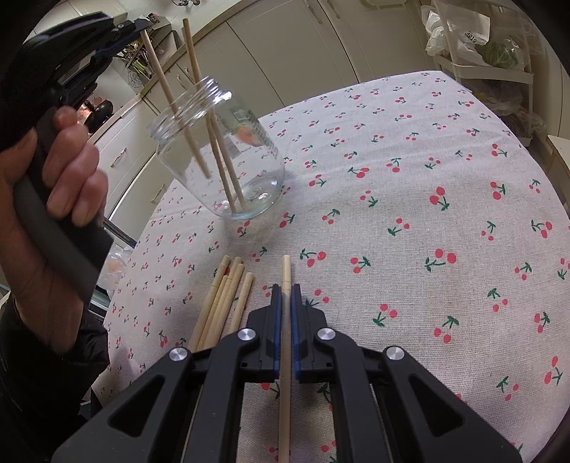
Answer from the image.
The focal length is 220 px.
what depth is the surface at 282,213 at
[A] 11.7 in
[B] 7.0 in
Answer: B
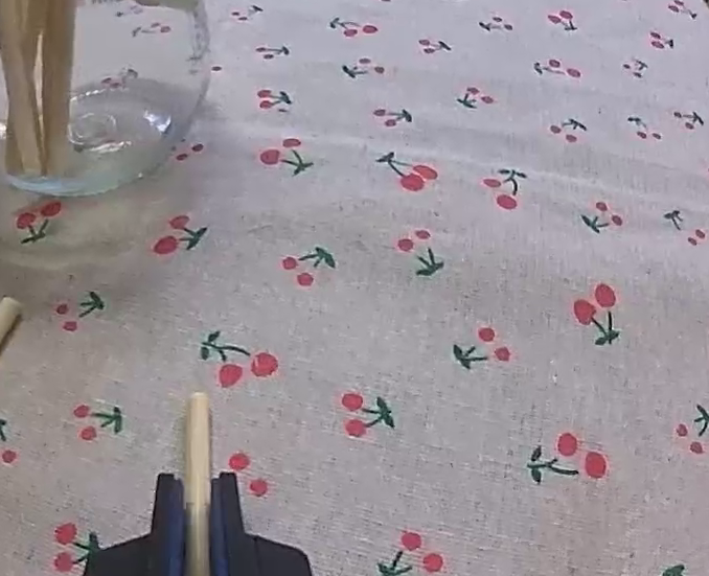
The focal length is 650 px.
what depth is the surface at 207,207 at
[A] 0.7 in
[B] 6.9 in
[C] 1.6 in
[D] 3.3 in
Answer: B
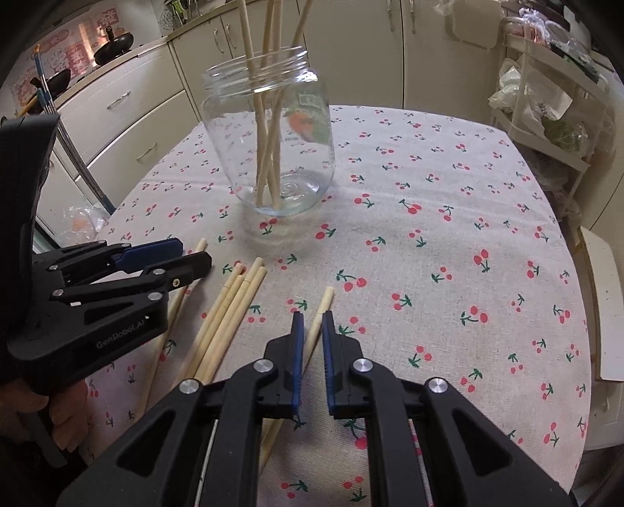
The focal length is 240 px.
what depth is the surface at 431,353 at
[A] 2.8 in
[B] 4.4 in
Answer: B
